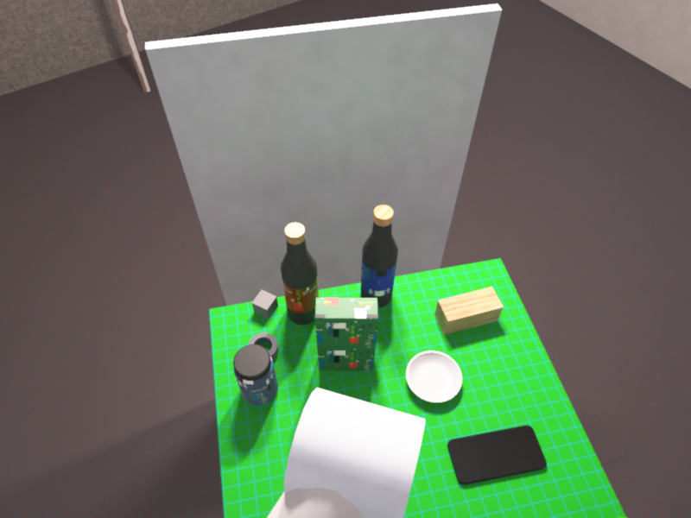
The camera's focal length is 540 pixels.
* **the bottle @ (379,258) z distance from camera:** 0.894 m
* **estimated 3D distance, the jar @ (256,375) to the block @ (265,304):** 0.189 m
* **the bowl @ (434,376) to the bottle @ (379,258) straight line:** 0.223 m
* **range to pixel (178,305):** 2.075 m
